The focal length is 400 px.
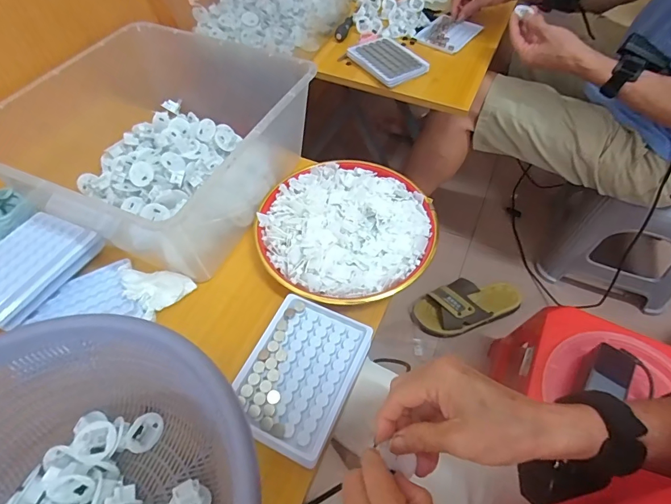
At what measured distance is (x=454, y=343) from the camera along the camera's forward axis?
0.94m

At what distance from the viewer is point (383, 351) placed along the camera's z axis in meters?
0.93

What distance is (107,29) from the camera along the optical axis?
2.117ft

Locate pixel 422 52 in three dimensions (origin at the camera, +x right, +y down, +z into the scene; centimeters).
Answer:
(16.8, -38.2, 75.3)

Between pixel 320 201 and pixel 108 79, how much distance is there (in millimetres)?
412

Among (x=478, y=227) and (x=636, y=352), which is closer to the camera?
(x=636, y=352)

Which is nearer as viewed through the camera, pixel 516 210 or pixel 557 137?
pixel 557 137

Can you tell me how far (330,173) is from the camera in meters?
0.54

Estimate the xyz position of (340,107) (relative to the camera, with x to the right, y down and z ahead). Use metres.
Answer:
(0.016, -0.472, 1.296)

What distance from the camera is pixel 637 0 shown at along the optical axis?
794mm

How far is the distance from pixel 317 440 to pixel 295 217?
0.809 ft

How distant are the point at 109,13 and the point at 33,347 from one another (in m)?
0.57

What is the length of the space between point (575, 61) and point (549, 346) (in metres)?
0.45

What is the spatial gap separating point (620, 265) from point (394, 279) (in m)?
0.73

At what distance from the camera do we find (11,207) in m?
0.51

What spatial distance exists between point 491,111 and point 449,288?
40.5 centimetres

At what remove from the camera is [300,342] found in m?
0.40

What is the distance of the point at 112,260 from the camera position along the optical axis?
491mm

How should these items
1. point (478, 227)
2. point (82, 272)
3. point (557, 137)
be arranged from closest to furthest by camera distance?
point (82, 272) → point (557, 137) → point (478, 227)

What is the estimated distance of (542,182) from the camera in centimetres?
114.5

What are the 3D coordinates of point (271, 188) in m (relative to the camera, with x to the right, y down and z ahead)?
(-0.085, -0.085, 0.539)

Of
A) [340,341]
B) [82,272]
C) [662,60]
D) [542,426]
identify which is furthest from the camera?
[662,60]
